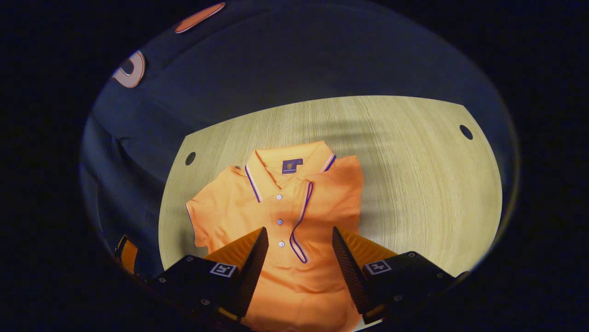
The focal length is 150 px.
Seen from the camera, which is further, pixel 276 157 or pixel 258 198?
pixel 276 157

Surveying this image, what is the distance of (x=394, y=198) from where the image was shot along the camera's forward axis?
0.632 ft

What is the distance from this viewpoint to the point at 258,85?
0.296 meters

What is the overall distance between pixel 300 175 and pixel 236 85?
0.292 meters

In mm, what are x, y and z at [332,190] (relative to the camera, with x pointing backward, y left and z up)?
(-222, -57, -37)

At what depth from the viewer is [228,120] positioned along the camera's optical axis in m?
0.431

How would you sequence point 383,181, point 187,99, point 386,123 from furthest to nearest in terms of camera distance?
point 187,99 → point 386,123 → point 383,181

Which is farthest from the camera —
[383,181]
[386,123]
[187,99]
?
[187,99]

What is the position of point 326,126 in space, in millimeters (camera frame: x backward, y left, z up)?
(-305, -69, 106)

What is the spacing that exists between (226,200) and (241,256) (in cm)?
22.1

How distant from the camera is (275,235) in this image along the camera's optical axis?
223mm

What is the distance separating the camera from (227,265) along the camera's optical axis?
66 mm

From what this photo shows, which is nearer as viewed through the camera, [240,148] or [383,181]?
[383,181]

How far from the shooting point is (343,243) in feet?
0.348

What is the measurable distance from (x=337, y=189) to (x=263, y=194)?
13.2 centimetres

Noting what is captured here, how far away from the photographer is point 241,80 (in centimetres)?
27.4

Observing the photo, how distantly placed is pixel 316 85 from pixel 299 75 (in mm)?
53

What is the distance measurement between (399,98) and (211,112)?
0.556 m

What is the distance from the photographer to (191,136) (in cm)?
46.2

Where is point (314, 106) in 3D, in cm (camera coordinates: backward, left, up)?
(-34.7, -4.8, 18.5)

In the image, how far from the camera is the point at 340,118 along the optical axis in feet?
0.997

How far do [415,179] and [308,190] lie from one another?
191 mm
